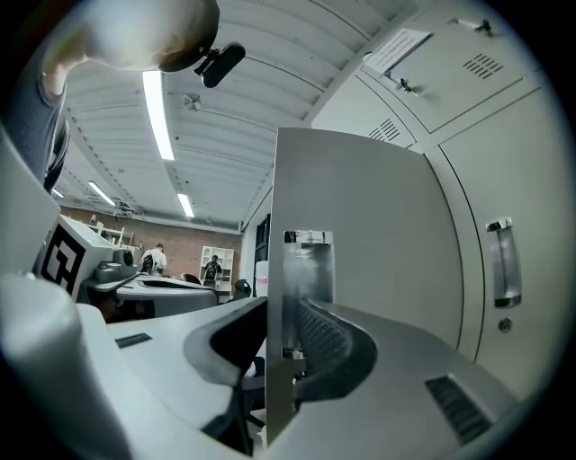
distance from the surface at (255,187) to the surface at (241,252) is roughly 2.5 m
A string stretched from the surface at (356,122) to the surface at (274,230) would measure 0.4 m.
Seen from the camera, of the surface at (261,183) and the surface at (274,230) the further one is the surface at (261,183).
